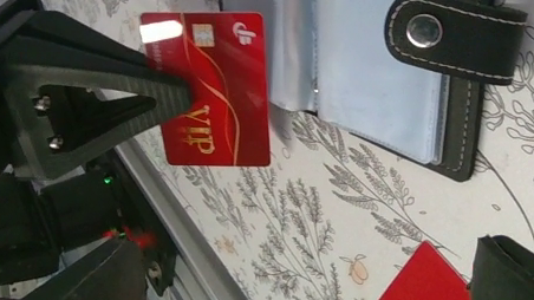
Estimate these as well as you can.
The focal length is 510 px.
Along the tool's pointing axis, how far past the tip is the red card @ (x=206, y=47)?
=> Estimated 13.4 cm.
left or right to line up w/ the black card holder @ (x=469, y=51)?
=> For the black card holder @ (x=469, y=51), it's right.
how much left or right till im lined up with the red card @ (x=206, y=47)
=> Probably 4.8 cm left.
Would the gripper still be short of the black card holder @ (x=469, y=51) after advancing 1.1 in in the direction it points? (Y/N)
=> Y
